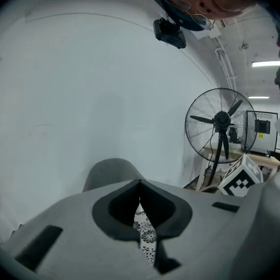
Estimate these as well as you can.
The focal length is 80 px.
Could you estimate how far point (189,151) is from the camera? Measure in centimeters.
Around 106cm.
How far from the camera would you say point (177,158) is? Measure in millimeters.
I'd say 929mm.
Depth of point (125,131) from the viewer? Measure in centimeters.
58cm from the camera.
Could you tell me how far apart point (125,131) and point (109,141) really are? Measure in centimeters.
Estimated: 13cm.
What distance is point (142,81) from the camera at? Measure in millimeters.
586mm from the camera.
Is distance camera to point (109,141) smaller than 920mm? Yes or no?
yes
